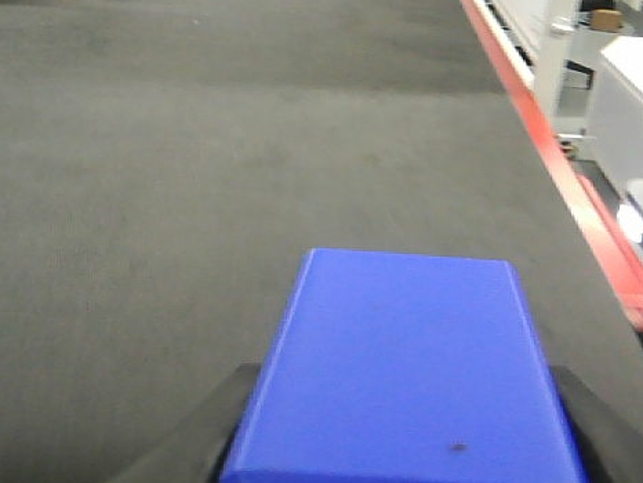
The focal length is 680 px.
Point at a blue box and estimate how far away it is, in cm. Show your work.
Location: (402, 464)
Opposite edges: (240, 424), (567, 424)
Size in the image = 567 − 240 = 327 px
True size ≈ 4.5 cm
Distance from the camera = focal length × true size / size in the image = 680 × 4.5 / 327 = 9.4 cm
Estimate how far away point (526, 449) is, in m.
0.09
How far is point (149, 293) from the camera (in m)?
0.50
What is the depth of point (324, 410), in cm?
9.5
